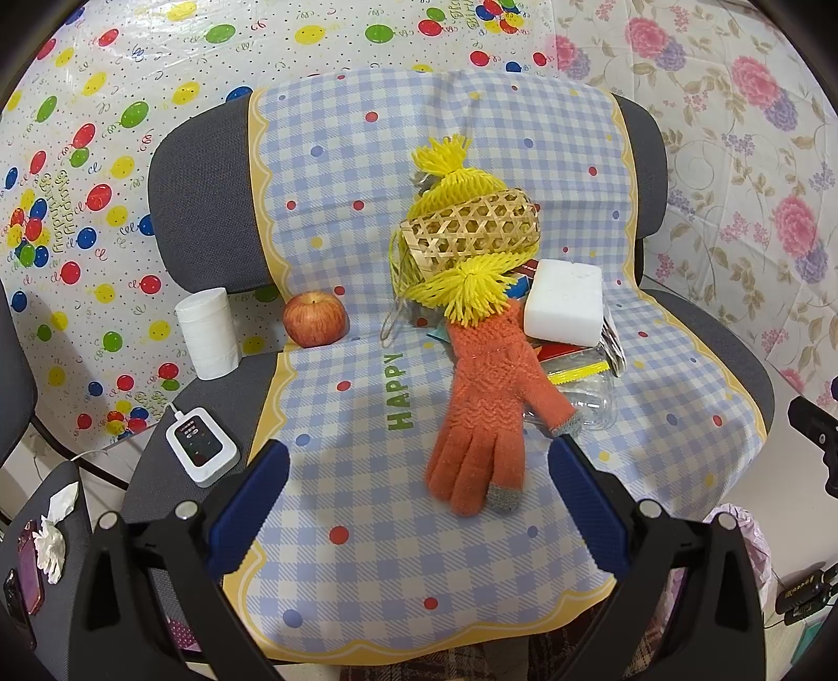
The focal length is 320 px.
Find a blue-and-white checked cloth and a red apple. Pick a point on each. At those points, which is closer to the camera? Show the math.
Blue-and-white checked cloth: pixel (359, 568), depth: about 18.8 cm
Red apple: pixel (315, 320), depth: about 37.9 cm
Depths: 18.8 < 37.9
Closer: blue-and-white checked cloth
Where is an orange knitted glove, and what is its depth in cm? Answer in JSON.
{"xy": [475, 467], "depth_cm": 22.1}
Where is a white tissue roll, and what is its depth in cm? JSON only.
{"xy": [205, 318], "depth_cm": 33.2}
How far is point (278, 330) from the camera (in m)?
0.590
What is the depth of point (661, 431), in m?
0.241
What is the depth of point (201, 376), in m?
0.362
